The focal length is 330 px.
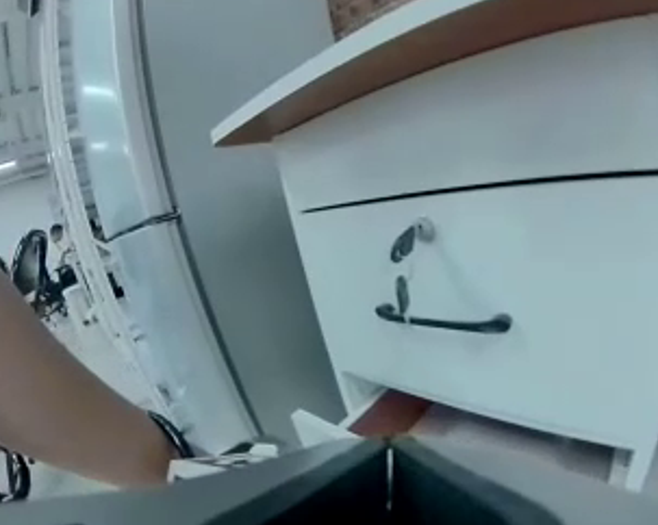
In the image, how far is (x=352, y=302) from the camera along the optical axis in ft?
1.01

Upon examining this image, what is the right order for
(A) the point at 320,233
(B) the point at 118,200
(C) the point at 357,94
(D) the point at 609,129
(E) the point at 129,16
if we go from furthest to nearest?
1. (B) the point at 118,200
2. (E) the point at 129,16
3. (A) the point at 320,233
4. (C) the point at 357,94
5. (D) the point at 609,129

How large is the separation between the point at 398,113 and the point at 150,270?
55.0 centimetres

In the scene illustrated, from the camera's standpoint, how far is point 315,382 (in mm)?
759

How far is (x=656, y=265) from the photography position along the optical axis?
4.59 inches

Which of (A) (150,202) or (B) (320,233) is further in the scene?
(A) (150,202)

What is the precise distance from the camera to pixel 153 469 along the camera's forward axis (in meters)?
0.21

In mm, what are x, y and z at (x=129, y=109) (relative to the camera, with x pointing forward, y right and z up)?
(475, -324, 239)

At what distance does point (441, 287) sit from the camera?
0.22 meters

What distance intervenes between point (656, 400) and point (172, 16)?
81.2cm

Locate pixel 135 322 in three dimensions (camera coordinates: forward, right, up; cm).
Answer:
(93.7, -58.3, -17.3)

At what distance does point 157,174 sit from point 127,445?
43.5 cm

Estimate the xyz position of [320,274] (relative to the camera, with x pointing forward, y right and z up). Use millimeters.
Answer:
(334, -9, -12)

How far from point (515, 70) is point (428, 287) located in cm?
15.5

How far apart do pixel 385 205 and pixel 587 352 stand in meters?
0.17

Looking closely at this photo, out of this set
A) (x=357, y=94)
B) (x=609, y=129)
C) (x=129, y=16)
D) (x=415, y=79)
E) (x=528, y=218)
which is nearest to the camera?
(x=609, y=129)

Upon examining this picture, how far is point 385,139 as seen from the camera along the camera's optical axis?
0.23m

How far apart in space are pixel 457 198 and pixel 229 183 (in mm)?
505

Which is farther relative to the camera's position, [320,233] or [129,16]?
[129,16]

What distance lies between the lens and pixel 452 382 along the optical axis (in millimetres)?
247

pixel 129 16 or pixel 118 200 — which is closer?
pixel 129 16

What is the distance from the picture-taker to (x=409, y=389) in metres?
0.29

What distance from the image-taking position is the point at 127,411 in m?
0.22
